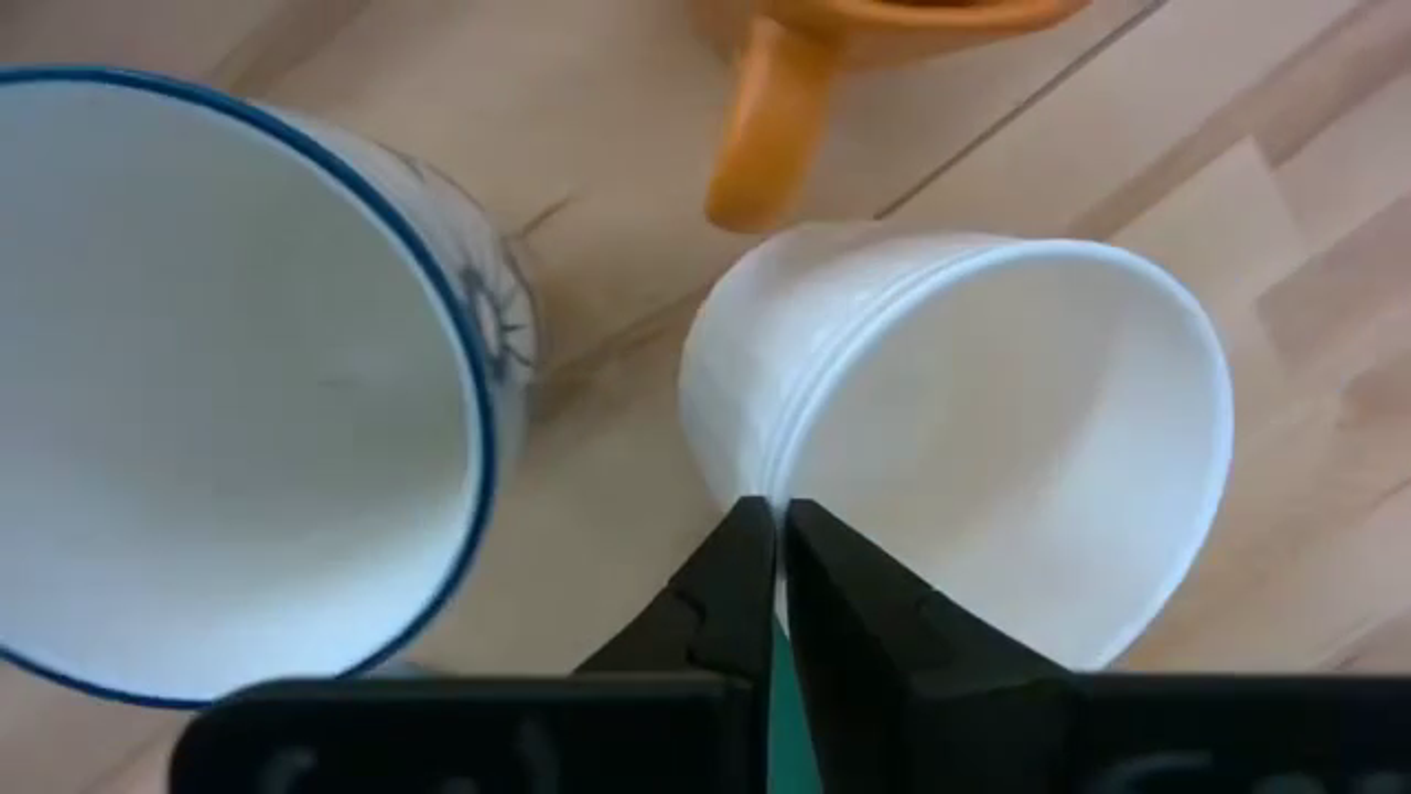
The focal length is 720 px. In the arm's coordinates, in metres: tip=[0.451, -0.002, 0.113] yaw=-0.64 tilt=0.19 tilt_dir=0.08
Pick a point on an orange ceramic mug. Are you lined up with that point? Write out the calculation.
Orange ceramic mug: pixel (801, 40)
Spot straight below the gripper: (750, 481)
Gap right in the picture ≈ 0.004 m
Gap up in the picture ≈ 0.070 m
Picture right, in the arm's axes = (cos(yaw), sin(yaw)) = (cos(-0.64), sin(-0.64)) = (0.802, -0.597)
Picture up, in the arm's axes = (-sin(yaw), cos(yaw)) = (0.597, 0.802)
Move = gap right × picture right + gap up × picture up = 0.004 × (0.802, -0.597) + 0.070 × (0.597, 0.802) = (0.045, 0.054) m
Target = tip + move = (0.451, -0.002) + (0.045, 0.054) = (0.496, 0.052) m
Length of the move = √(0.045² + 0.054²) = 0.070 m
Lined up (within 0.02 m)? 0.070 ≥ 0.02, so no
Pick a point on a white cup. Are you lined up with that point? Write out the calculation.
White cup: pixel (962, 384)
Spot straight below the gripper: (750, 481)
Gap right in the picture ≈ 0.058 m
Gap up in the picture ≈ 0.009 m
Picture right, in the arm's axes = (cos(yaw), sin(yaw)) = (cos(-0.64), sin(-0.64)) = (0.802, -0.597)
Picture up, in the arm's axes = (-sin(yaw), cos(yaw)) = (0.597, 0.802)
Move = gap right × picture right + gap up × picture up = 0.058 × (0.802, -0.597) + 0.009 × (0.597, 0.802) = (0.052, -0.027) m
Target = tip + move = (0.451, -0.002) + (0.052, -0.027) = (0.503, -0.029) m
Length of the move = √(0.052² + (-0.027)²) = 0.059 m
Lined up (within 0.02 m)? 0.059 ≥ 0.02, so no
